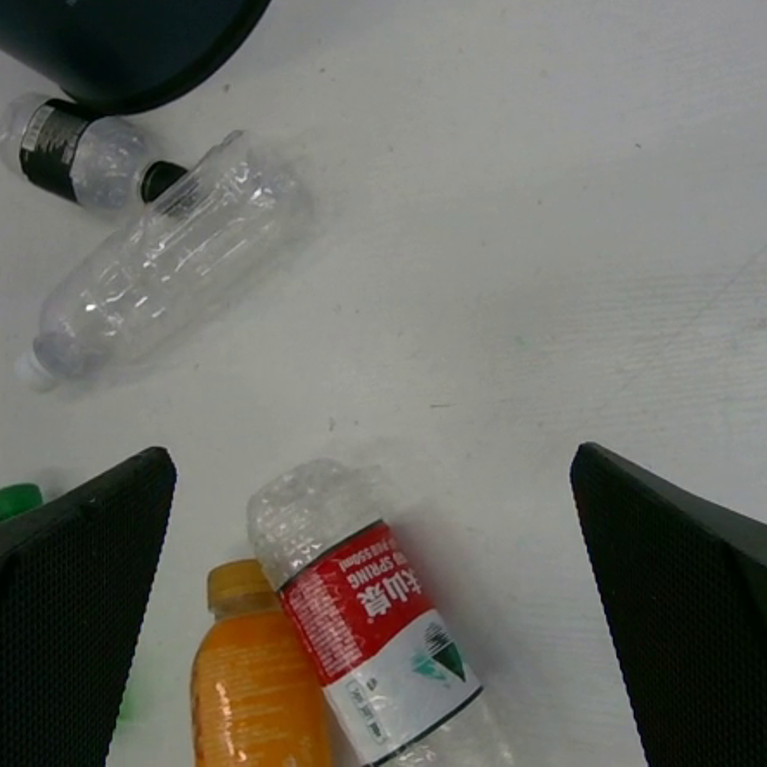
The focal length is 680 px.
<question>Say someone nudges the orange bottle at <255, 688> straight toward the middle of the picture. Would it slide left or right?
(A) right (B) left</question>
<answer>(A)</answer>
<question>Would the orange bottle at <255, 688> have to move rightward in the picture to reach its centre?
(A) yes (B) no</question>
<answer>(A)</answer>
